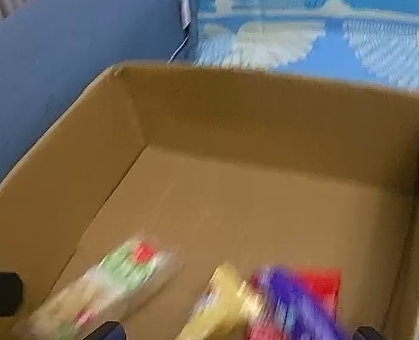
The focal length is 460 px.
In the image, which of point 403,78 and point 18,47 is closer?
point 18,47

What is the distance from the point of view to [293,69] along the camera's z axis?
1.869 ft

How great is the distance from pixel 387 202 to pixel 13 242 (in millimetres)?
288

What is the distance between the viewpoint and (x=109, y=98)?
1.297ft

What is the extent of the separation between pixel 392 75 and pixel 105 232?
373 mm

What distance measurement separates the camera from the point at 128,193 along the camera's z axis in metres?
0.415

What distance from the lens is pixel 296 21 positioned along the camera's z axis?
0.599 meters

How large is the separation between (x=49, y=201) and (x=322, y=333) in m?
0.227

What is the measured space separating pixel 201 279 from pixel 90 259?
3.90 inches

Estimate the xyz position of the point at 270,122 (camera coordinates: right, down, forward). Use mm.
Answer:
(48, -39, 368)

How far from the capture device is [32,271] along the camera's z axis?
0.335 m

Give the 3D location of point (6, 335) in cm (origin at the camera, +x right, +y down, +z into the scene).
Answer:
(-15.4, 11.9, 30.7)

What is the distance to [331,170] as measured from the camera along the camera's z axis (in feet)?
1.217

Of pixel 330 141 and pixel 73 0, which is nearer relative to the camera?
pixel 330 141

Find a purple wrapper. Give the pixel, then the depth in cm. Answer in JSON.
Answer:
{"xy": [306, 317], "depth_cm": 26.6}

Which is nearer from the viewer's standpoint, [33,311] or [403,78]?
[33,311]

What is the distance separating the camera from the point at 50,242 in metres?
0.353

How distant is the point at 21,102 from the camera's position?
0.382 m
